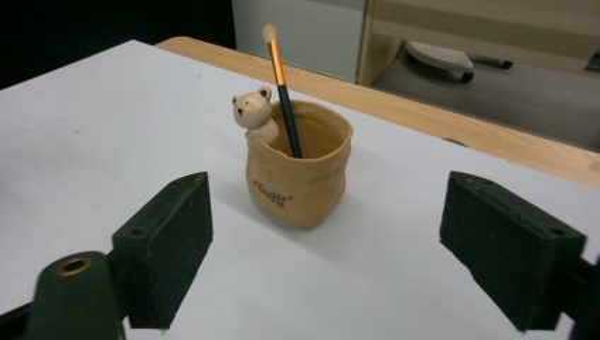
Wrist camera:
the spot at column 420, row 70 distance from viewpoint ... 1.770 meters
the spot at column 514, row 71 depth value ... 1.760 meters
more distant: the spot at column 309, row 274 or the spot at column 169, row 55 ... the spot at column 169, row 55
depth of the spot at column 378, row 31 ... 1.331 meters
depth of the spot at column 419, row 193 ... 0.278 meters
